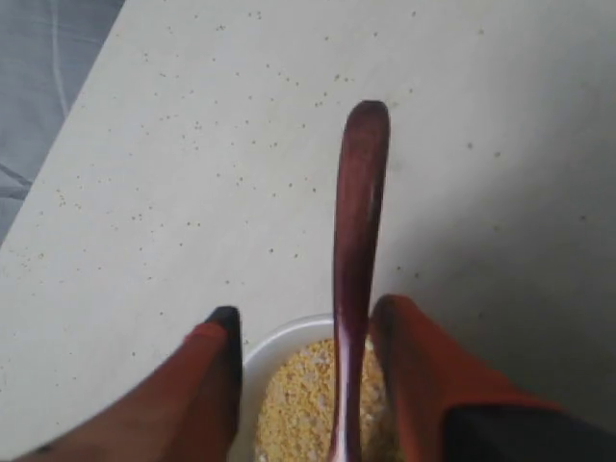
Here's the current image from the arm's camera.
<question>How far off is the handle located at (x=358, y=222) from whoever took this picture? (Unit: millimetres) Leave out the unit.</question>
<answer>127</answer>
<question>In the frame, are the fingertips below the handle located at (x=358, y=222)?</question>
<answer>yes</answer>
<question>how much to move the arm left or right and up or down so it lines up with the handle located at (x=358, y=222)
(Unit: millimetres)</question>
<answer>right: 13 / up: 26</answer>
